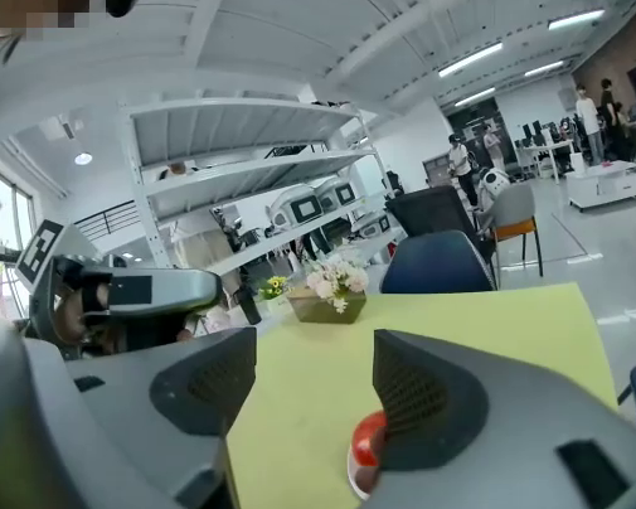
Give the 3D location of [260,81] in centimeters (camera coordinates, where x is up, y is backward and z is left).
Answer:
(184.6, -151.4, 61.7)

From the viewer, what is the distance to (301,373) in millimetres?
395

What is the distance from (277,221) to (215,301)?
114.9cm

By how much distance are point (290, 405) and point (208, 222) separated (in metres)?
1.41

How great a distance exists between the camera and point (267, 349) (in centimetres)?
53.0

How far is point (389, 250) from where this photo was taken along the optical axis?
7.424 feet

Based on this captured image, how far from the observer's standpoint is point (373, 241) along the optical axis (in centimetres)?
174.8

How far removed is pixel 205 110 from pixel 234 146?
61.0cm

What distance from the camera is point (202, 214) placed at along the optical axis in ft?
4.23

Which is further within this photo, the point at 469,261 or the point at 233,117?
the point at 233,117

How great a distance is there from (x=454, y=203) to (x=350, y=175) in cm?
145.9

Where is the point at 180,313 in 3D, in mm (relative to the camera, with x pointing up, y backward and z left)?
(-45, -120, 101)

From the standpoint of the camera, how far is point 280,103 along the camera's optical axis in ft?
3.41

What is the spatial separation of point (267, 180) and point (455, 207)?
4.169 feet

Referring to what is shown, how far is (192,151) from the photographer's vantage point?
1139 millimetres

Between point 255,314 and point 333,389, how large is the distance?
0.71 meters

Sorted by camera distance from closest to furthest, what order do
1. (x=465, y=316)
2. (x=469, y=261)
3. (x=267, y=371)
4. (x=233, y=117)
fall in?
1. (x=465, y=316)
2. (x=267, y=371)
3. (x=469, y=261)
4. (x=233, y=117)

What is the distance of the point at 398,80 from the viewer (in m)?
2.63

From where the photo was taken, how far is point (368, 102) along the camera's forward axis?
2907 millimetres

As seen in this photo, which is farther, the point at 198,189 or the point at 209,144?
the point at 209,144

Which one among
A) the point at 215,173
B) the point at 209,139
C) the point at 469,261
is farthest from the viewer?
the point at 209,139

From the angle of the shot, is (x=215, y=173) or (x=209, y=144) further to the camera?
(x=209, y=144)

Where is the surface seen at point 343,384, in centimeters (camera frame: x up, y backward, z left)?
(-24.9, -32.7, -4.9)
